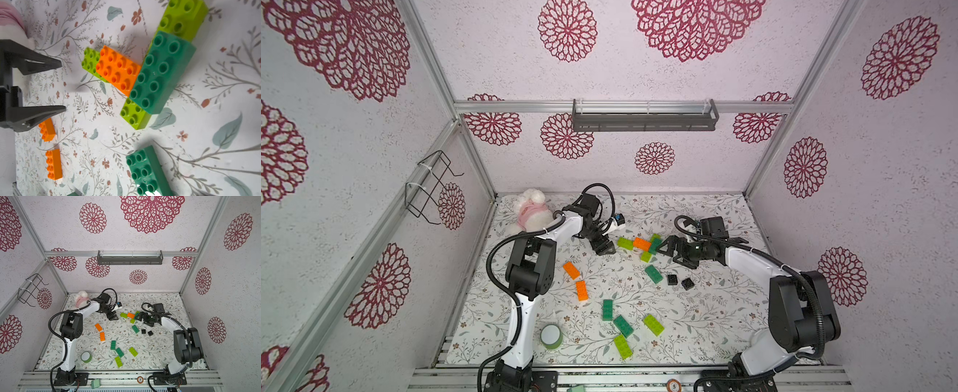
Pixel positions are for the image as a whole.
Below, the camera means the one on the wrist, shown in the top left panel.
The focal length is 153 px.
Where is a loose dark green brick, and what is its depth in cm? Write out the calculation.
Location: (150, 178)
Endpoints: (136, 186), (164, 175)
Span in the image = √((164 − 136)² + (186 − 175)²) = 30 px
Real span ≈ 3.5 cm
Distance = focal length × real span / span in the image = 153 × 3.5 / 30 = 17.9 cm
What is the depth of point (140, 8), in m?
0.190
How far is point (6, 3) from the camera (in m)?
0.416
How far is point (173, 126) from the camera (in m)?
0.170
